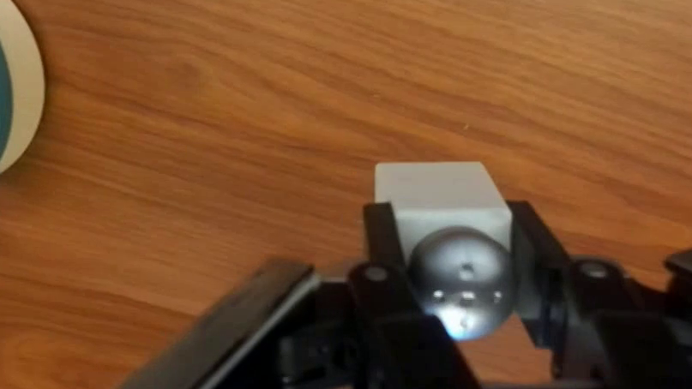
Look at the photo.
3D distance between the pot near (23, 79) and the spot at pixel (280, 44): 12 cm
depth of the pot near (23, 79): 29 cm
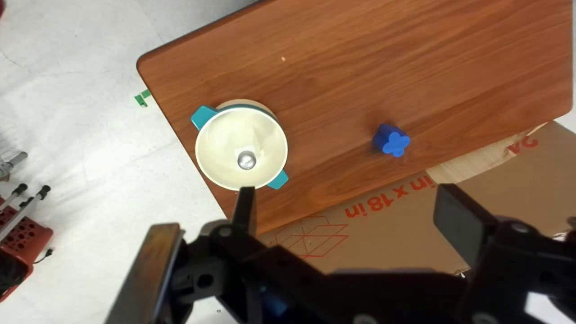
3D distance between the salt cellar near (246, 159) and the spot at pixel (364, 157): 21 cm
depth of the salt cellar near (246, 159): 43 cm
